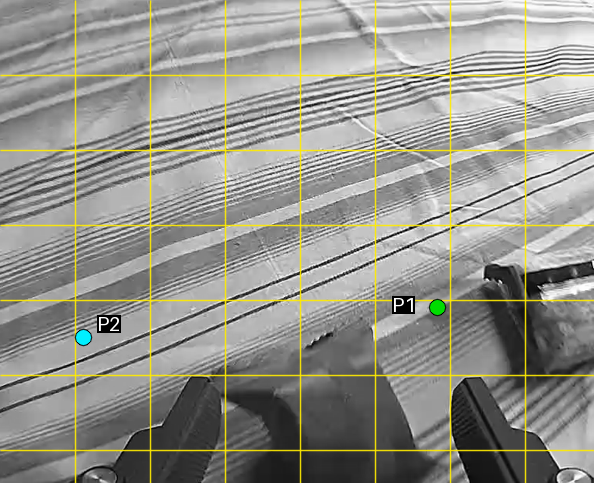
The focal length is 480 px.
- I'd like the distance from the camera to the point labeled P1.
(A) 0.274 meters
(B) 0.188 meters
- (B)
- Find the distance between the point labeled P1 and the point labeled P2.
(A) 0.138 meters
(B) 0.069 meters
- (A)
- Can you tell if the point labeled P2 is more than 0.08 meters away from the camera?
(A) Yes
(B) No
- (A)
